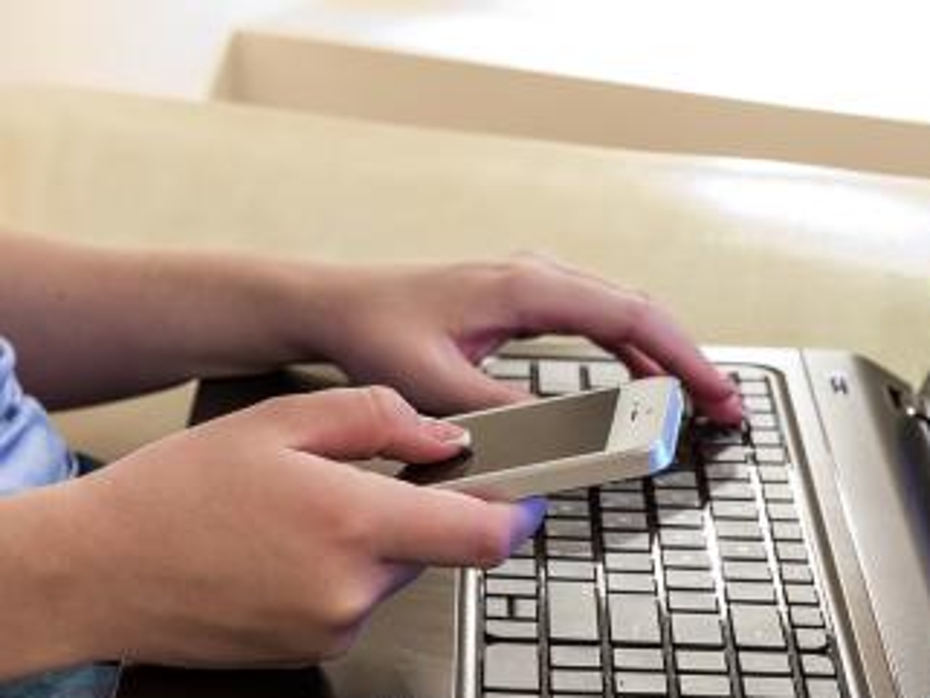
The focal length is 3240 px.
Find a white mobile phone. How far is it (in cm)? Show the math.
Position in the image: (563, 444)
Endpoints: (401, 479), (682, 412)
Size in the image = √((682 - 401)² + (479 - 412)²) = 289 px
Actual size ≈ 10.0 cm
Distance = focal length · actual size / size in the image = 3240 · 10.0 / 289 = 112.1 cm
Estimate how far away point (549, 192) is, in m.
1.601
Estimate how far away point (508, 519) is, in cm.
106.8
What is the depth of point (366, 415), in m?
1.087
